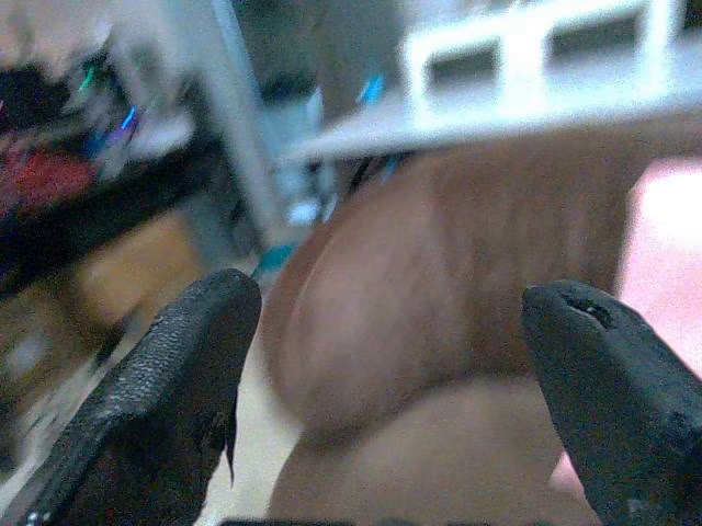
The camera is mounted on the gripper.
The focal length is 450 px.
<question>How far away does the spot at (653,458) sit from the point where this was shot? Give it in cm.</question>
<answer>6.2cm</answer>
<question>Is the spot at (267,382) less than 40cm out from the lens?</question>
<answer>No</answer>
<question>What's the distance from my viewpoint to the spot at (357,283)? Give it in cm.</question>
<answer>66.3cm</answer>
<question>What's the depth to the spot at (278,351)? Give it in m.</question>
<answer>0.641m</answer>
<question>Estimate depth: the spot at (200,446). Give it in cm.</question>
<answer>6.9cm</answer>
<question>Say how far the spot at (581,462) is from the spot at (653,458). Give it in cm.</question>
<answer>1.9cm</answer>
